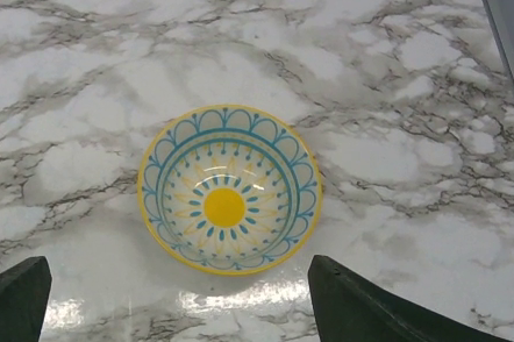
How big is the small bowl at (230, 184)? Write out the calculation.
Actual span ≈ 12.3 cm
Opposite edges: (137, 189), (321, 189)
Span in the image = 321 - 137 = 184 px
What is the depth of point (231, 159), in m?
0.354
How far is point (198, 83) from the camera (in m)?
0.391
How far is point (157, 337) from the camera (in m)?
0.326
